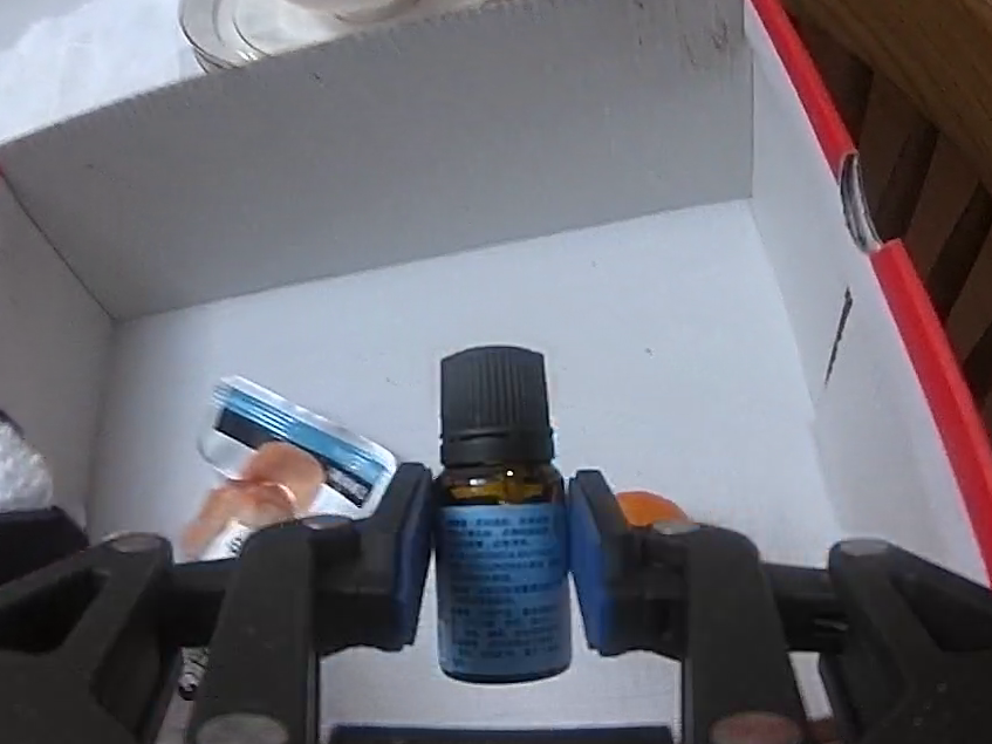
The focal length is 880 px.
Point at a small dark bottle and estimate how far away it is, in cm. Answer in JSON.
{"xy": [499, 489], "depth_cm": 13.8}
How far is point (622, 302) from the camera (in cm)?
31.7
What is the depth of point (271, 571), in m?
0.084
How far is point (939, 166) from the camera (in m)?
0.416
